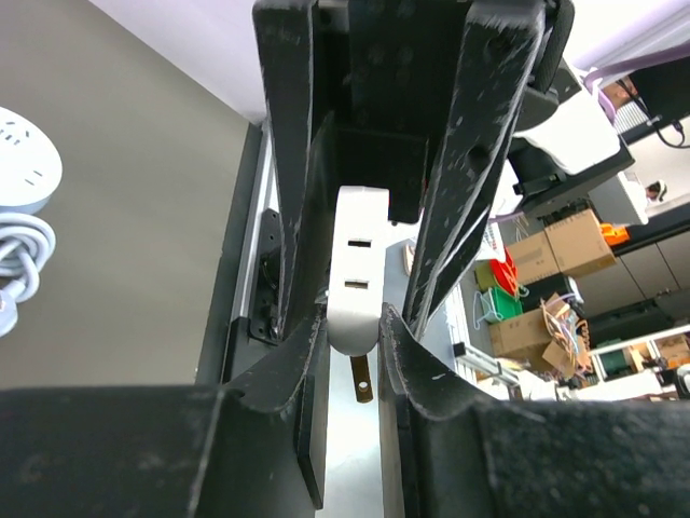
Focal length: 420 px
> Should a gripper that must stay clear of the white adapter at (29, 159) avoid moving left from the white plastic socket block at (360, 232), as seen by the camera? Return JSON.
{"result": "yes"}
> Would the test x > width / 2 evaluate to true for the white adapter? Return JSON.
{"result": "no"}
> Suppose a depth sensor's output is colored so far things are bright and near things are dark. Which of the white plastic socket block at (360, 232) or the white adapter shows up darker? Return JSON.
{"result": "the white plastic socket block"}
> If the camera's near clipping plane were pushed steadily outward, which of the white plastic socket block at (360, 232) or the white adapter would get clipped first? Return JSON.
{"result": "the white plastic socket block"}
